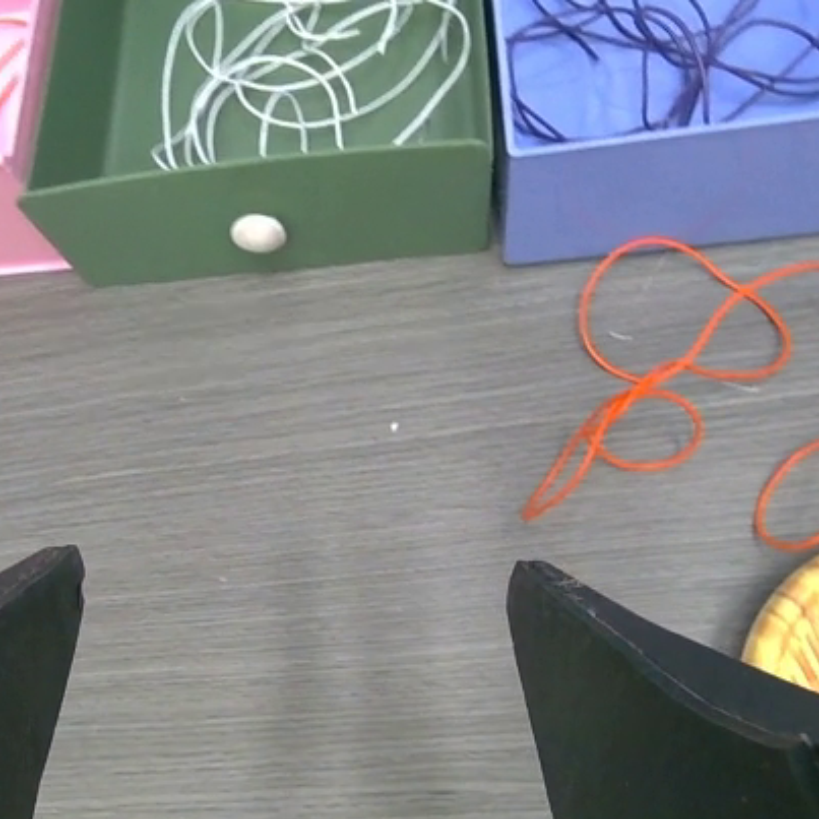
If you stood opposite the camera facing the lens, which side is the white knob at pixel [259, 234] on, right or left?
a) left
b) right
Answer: b
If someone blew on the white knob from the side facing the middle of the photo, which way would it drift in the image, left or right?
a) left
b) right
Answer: a
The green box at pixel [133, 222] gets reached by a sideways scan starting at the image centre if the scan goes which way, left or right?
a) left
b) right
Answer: a
